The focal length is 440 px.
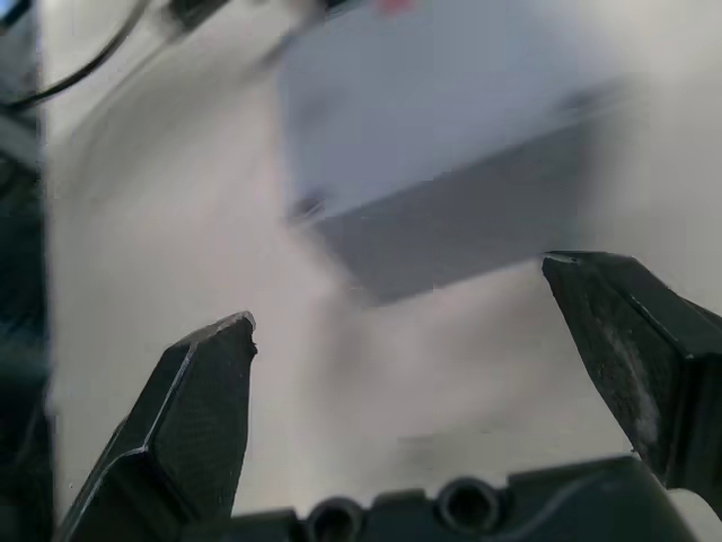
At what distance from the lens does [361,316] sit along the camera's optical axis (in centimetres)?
14.0

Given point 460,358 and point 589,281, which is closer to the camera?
point 589,281

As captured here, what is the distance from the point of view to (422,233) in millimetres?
106

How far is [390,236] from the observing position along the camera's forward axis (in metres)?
0.105

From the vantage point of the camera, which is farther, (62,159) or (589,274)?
(62,159)

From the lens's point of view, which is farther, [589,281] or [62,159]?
[62,159]

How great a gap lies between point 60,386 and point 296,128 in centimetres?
12.9

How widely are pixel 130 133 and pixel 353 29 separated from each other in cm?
15.1

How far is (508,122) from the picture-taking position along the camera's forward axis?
8.7 cm

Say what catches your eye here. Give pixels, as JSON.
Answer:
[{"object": "box", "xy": [428, 124]}]

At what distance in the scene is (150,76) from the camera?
0.231 meters

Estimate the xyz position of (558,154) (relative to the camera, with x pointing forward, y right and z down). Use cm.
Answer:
(9.0, 4.0, -2.3)

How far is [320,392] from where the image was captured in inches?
5.11

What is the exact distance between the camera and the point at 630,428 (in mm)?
75

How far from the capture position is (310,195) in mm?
100

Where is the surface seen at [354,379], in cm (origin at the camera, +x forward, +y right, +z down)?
(13.0, -0.2, 3.3)

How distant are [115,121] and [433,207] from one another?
19.7 centimetres

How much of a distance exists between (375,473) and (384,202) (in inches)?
2.84
